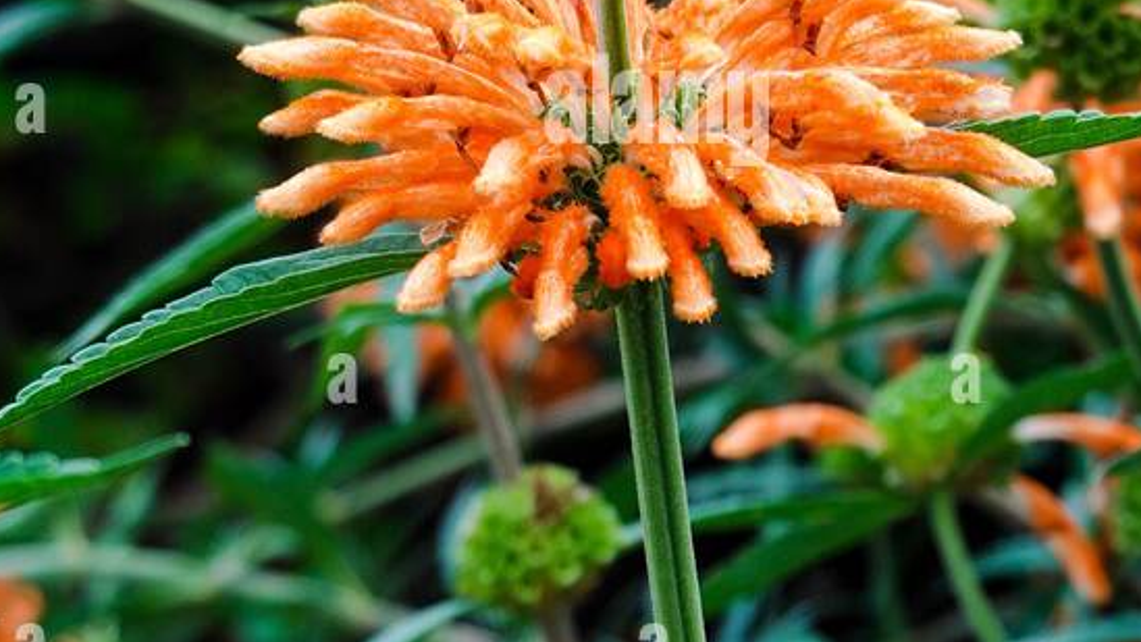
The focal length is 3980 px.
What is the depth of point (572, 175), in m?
0.540
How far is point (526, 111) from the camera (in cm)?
54.5
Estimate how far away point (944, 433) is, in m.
0.786
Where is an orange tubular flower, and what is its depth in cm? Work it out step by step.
Pixel: (647, 140)
Edge pixels: (267, 121), (1000, 104)
Size in pixels = √((1000 − 267)² + (121 − 104)²) = 733 px
Real size ≈ 10.0 cm
Distance = focal length × real size ÷ size in pixels = 3980 × 10.0 ÷ 733 = 54.3 cm
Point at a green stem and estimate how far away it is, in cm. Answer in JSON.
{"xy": [674, 564], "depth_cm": 52.5}
